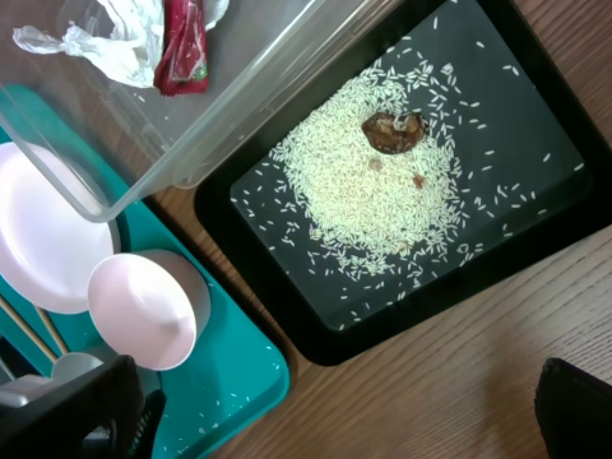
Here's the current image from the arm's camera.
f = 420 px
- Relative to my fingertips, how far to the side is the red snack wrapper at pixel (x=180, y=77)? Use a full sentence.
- To line the gripper up with the red snack wrapper at pixel (x=180, y=77), it needs to move 12.3 centimetres to the left.
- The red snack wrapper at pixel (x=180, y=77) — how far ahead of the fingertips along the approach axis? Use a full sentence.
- To be level with the red snack wrapper at pixel (x=180, y=77), the gripper must still advance 26.6 centimetres.
